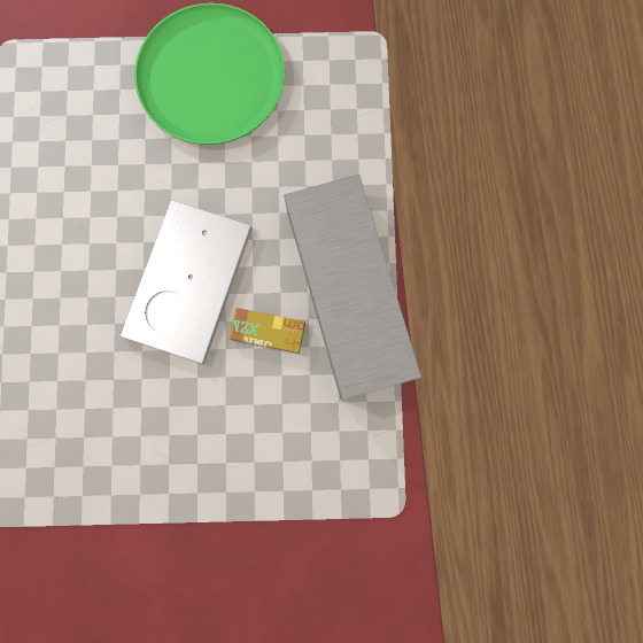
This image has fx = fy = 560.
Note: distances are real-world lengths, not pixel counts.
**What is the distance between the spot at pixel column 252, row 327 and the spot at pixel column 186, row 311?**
0.07 metres

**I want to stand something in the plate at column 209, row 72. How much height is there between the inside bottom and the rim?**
0.01 metres

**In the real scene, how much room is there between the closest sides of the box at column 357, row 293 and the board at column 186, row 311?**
0.04 metres

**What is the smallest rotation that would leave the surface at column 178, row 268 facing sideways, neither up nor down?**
90 degrees

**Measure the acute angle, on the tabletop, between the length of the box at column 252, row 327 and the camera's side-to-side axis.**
11 degrees

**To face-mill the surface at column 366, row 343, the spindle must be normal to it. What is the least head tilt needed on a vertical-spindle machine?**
0 degrees

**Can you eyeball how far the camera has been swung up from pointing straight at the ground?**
7 degrees

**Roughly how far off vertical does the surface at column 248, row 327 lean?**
90 degrees

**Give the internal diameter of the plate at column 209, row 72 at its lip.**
0.15 metres

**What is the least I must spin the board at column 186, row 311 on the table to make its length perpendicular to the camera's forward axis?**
72 degrees

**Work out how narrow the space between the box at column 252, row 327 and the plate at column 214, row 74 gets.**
0.17 metres

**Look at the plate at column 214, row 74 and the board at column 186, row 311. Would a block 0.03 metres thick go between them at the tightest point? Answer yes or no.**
Yes

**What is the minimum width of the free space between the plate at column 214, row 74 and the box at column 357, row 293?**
0.09 metres

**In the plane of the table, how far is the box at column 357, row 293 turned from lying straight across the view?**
74 degrees

